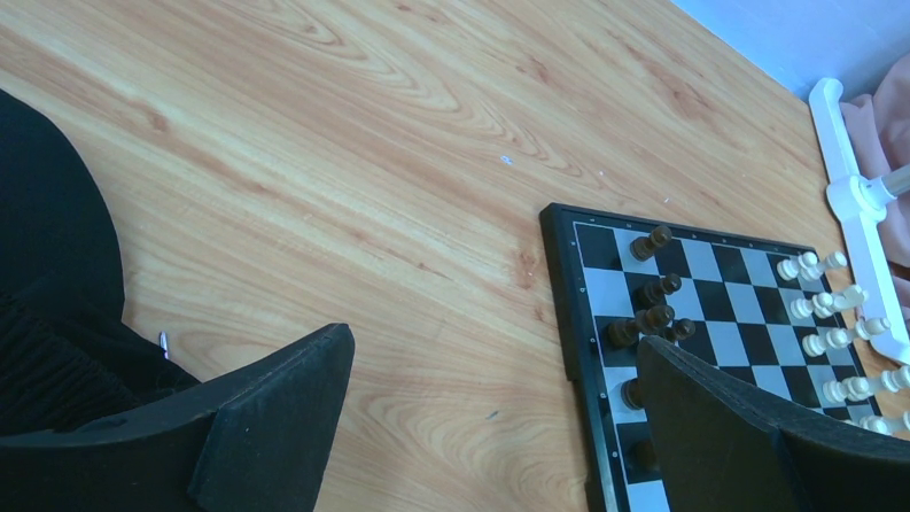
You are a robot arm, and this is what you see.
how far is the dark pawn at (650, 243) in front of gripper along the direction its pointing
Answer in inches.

5.7 inches

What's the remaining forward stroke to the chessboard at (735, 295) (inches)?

5.7 inches

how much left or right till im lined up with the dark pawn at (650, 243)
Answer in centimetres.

Right by 9.9 centimetres

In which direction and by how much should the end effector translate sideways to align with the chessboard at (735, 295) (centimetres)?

Right by 17.4 centimetres

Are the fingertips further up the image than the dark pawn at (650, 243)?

No

